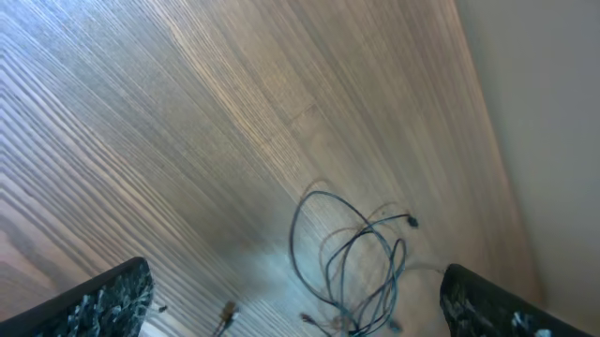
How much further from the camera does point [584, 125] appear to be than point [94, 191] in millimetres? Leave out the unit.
129

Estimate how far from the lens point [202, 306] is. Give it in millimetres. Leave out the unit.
406

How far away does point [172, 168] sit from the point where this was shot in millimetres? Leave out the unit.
349

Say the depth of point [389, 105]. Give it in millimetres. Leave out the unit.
457

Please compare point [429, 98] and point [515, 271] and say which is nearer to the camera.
point [429, 98]

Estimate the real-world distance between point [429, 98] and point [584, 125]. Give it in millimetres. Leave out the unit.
225

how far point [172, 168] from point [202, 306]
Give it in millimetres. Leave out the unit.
195

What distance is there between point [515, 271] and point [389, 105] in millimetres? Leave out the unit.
588

